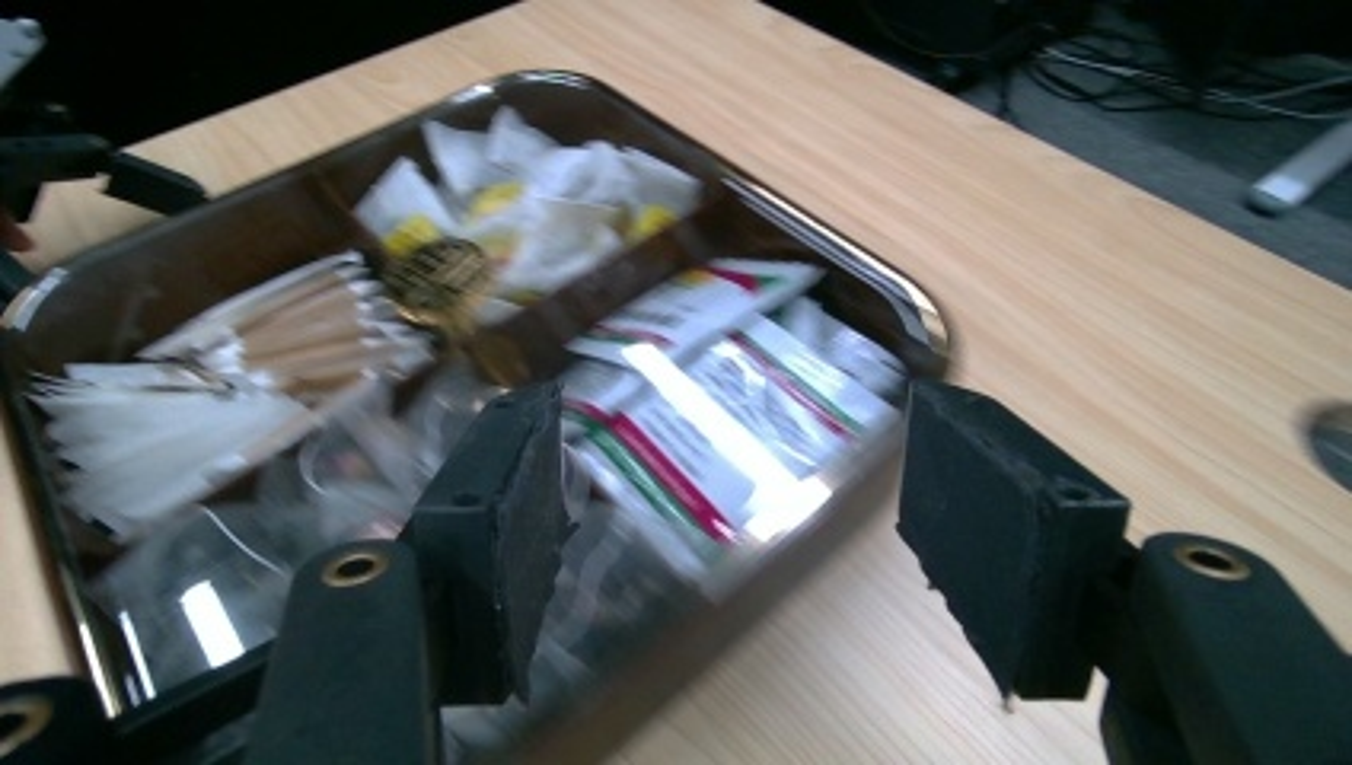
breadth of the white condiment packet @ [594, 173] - 25 millimeters.
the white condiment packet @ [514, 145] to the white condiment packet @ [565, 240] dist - 76 millimeters.
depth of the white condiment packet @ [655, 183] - 299 millimeters.
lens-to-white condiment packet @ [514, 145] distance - 323 millimeters.
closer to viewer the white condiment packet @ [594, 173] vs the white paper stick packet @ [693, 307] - The white paper stick packet.
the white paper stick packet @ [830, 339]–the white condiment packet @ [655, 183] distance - 107 millimeters.
